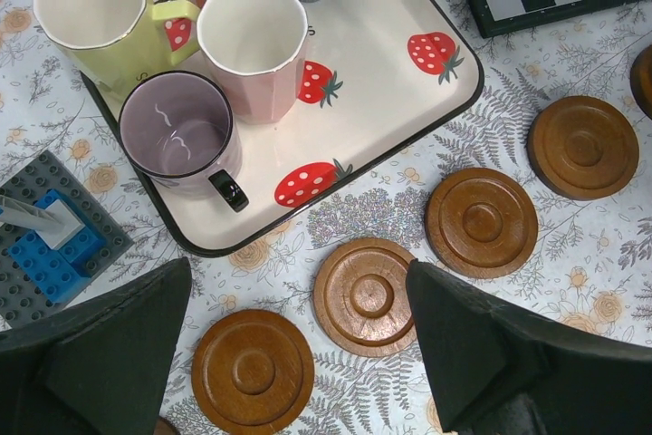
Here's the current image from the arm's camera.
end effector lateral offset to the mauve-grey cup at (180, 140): 0.119 m to the left
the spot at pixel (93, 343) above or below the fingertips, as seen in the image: below
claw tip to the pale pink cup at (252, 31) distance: 0.257 m
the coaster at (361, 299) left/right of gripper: right
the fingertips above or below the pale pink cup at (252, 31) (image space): below
